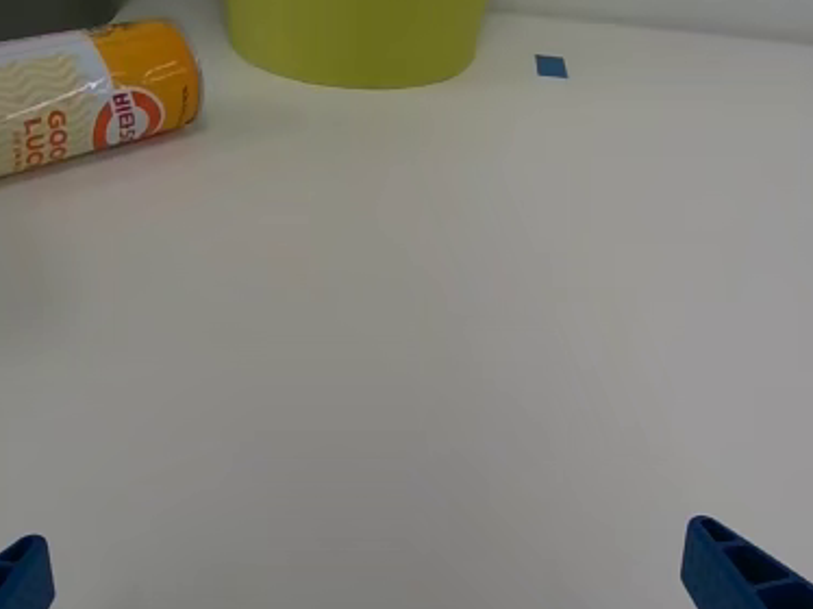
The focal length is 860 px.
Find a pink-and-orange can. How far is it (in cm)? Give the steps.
Pixel: (42, 109)
Opposite edges: (24, 42), (52, 163)
Size in the image = √((52 − 24)² + (163 − 42)²) = 124 px
Physical size ≈ 5.3 cm
Depth = focal length × physical size / size in the image = 860 × 5.3 / 124 = 36.8 cm
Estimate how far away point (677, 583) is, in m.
0.227
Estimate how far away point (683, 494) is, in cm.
25.4
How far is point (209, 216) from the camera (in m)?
0.359
